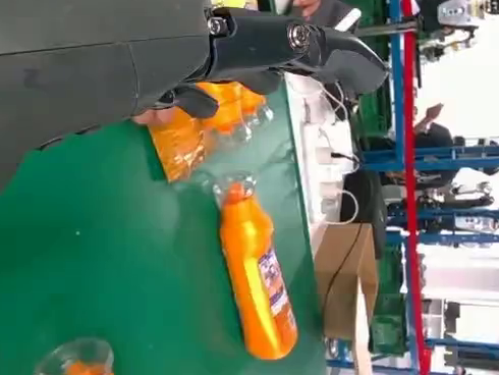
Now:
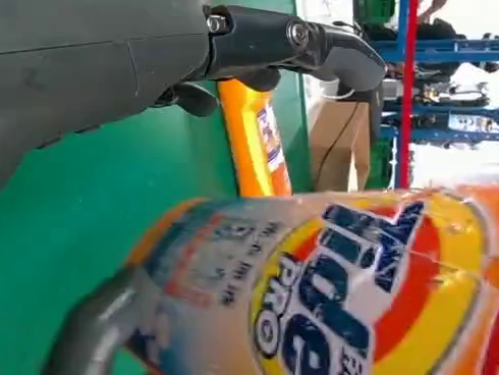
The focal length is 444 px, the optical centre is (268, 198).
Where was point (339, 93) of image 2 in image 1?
[342, 219]
